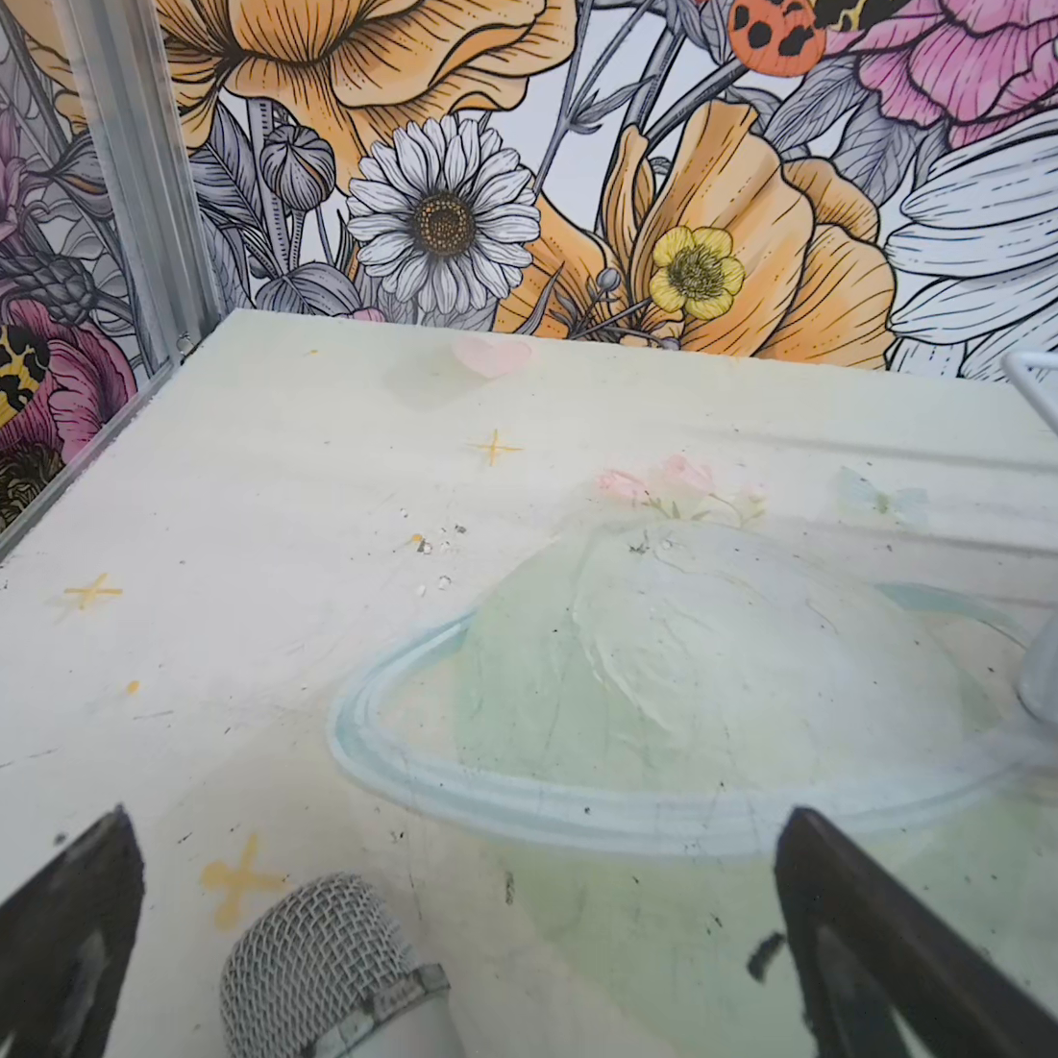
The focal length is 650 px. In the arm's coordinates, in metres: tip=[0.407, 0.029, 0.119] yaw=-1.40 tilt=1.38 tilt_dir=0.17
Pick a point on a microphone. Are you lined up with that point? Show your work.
Microphone: pixel (334, 1011)
Going straight down, the gripper lands at: (451, 1020)
Error right in the picture ≈ -0.024 m
Error up in the picture ≈ -0.001 m
Picture right, in the arm's axes = (cos(yaw), sin(yaw)) = (cos(-1.40), sin(-1.40)) = (0.170, -0.985)
Picture up, in the arm's axes = (-sin(yaw), cos(yaw)) = (0.985, 0.170)
Move = error right × picture right + error up × picture up = -0.024 × (0.170, -0.985) + (-0.001) × (0.985, 0.170) = (-0.005, 0.023) m
New position = tip + move = (0.407, 0.029) + (-0.005, 0.023) = (0.402, 0.052) m
Length of the move = √((-0.005)² + 0.023²) = 0.024 m
Lined up (within 0.02 m)? 0.024 ≥ 0.02, so no
